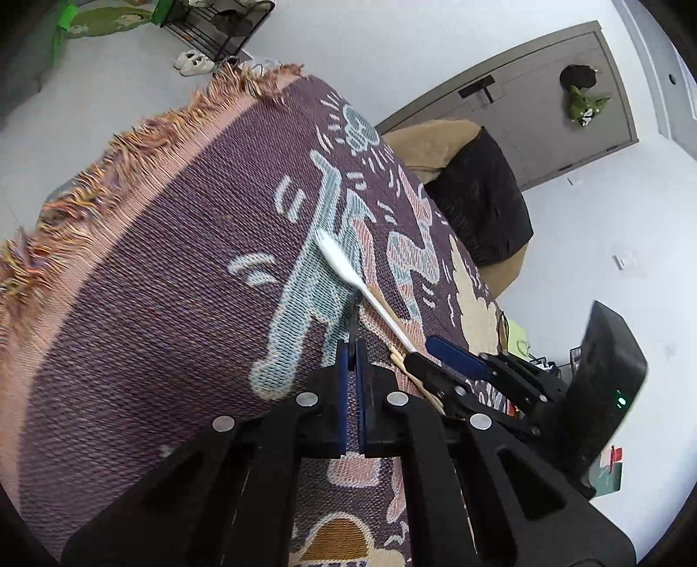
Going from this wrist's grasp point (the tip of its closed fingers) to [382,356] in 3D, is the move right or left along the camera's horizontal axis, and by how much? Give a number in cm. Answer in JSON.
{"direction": "right", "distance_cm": 3.0}

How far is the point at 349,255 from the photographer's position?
230 mm

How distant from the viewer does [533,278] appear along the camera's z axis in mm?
1103

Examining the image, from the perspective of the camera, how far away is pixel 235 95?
18.1 cm

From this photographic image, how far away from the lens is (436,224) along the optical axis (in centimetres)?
42.5

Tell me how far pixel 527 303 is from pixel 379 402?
129.2 centimetres

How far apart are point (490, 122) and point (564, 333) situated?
1.207 meters

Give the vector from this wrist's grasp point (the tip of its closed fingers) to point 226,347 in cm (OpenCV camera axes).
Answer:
(-6.5, 0.1, -0.1)

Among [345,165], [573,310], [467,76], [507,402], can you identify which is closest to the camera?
[345,165]

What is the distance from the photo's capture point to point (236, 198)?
161mm

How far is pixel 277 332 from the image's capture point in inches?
6.18

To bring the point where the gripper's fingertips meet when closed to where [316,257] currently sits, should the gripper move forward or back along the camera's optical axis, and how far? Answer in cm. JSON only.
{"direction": "forward", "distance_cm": 6.9}

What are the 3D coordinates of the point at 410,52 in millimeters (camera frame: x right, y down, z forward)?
(330, -1210, 1023)

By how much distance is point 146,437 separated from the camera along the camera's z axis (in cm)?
8.1

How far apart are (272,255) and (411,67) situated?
1.512 metres

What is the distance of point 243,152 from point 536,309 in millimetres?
1276

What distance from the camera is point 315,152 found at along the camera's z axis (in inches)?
9.48

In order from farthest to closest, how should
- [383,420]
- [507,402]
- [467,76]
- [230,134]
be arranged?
[467,76] → [507,402] → [230,134] → [383,420]

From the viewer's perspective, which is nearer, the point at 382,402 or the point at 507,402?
the point at 382,402

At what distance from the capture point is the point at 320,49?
1.087 m

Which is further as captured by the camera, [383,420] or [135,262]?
[135,262]

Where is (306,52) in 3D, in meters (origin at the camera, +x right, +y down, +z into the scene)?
(-0.237, -1.298, 1.112)

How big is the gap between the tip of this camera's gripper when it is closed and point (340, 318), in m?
0.070

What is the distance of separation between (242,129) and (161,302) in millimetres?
149

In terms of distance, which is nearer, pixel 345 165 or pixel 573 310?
pixel 345 165

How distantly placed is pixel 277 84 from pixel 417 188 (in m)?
0.270

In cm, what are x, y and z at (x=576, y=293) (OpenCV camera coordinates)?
(102.0, 6.3, 87.1)
